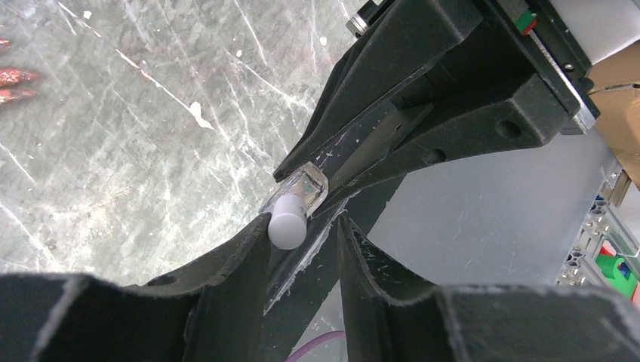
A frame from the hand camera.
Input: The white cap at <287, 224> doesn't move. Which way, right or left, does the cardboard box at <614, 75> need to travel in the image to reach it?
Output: left
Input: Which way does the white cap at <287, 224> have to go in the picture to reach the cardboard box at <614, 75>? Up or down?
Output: up
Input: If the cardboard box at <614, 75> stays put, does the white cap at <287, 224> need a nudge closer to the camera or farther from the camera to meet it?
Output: farther
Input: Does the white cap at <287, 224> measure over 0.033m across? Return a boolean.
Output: false
